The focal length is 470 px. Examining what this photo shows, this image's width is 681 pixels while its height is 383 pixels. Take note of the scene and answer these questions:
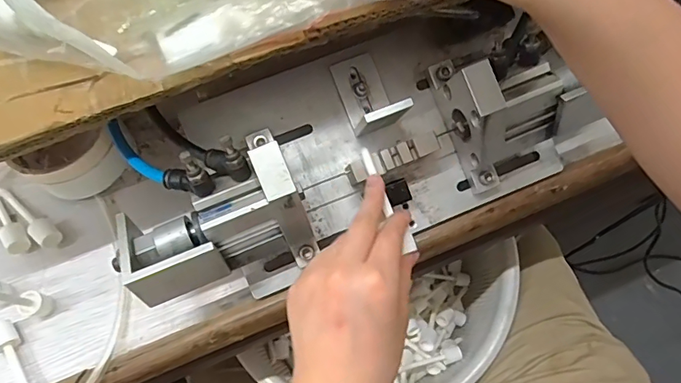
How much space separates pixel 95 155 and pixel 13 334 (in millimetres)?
156

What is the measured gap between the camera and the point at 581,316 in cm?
51.9

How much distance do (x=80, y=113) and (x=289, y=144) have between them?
149 mm

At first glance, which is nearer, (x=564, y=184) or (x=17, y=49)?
(x=17, y=49)

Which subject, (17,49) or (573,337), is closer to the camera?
(17,49)

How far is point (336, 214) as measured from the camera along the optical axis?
377mm

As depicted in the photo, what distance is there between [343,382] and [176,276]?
13.7cm

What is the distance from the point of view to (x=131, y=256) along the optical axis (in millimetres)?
313

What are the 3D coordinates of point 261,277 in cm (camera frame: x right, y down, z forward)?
(-6.3, 6.8, 36.8)

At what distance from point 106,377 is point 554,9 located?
0.387m

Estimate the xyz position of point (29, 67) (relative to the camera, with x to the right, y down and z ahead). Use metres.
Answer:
(-0.193, -0.077, 0.293)

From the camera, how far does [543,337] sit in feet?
1.656

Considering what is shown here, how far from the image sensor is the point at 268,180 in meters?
0.304

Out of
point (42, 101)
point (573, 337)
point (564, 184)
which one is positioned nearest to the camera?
point (42, 101)

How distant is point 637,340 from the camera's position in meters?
1.086

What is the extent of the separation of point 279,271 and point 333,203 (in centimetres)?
6.9

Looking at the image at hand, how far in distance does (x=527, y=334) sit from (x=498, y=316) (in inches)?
1.54

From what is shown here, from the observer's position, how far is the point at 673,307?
100.4cm

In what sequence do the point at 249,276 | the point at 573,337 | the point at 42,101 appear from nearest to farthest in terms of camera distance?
1. the point at 42,101
2. the point at 249,276
3. the point at 573,337

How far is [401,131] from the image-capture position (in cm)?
38.5

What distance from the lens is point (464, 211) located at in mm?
389

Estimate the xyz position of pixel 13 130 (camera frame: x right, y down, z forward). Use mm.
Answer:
(-195, -37, 281)
